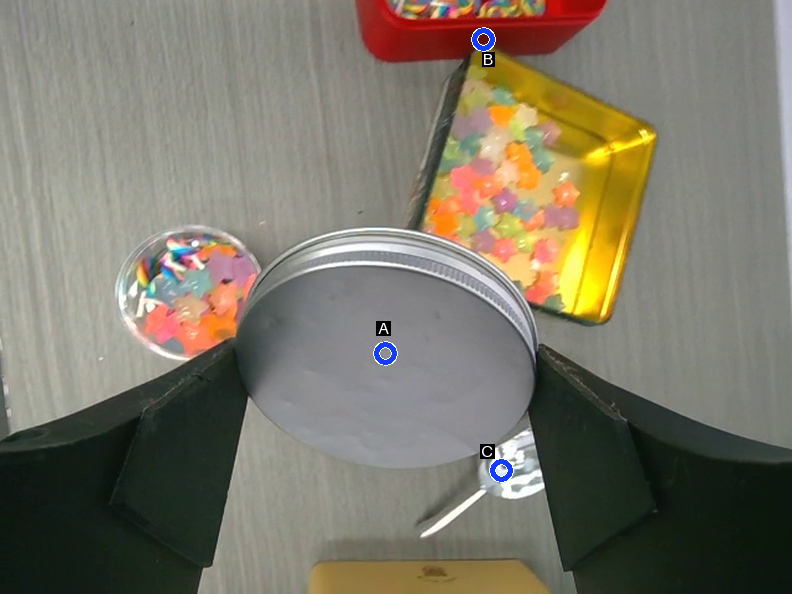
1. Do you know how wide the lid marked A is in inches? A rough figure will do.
3 in
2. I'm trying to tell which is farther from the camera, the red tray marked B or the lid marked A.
the red tray
